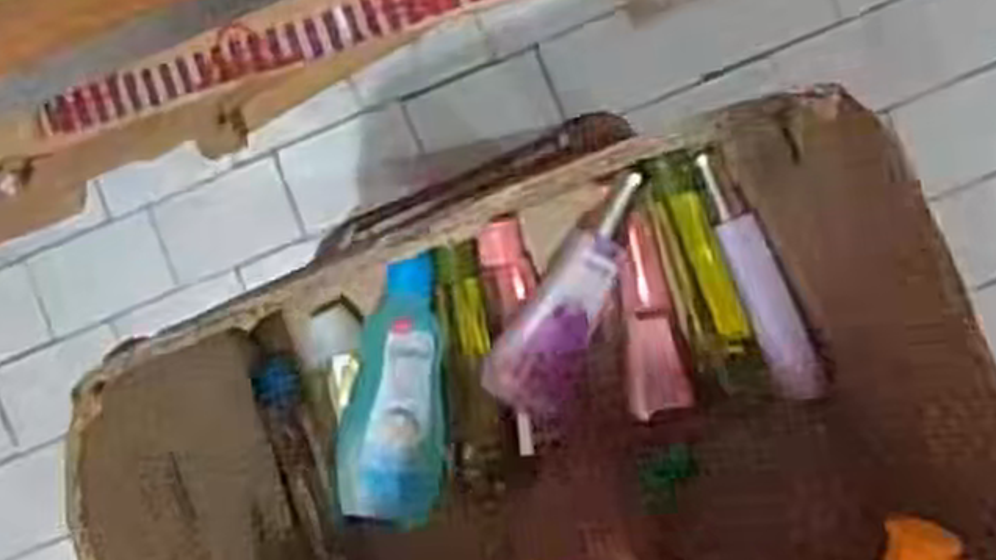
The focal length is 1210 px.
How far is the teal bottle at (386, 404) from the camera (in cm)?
74.1
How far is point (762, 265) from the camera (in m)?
0.72
